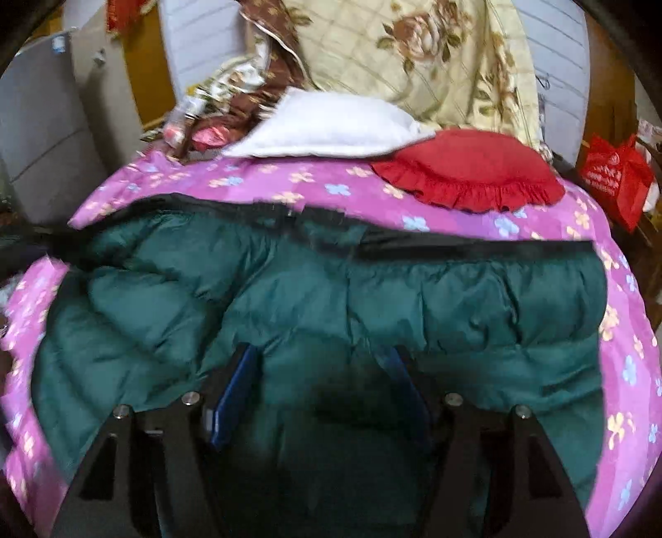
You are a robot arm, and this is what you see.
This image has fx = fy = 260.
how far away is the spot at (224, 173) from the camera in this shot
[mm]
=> 486 mm
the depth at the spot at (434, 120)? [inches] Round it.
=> 25 in
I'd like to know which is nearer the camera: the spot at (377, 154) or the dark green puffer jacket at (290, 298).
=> The dark green puffer jacket at (290, 298)
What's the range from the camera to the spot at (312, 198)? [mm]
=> 366 mm
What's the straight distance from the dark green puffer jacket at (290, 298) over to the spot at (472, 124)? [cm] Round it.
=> 73 cm
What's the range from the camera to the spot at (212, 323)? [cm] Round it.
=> 14 cm
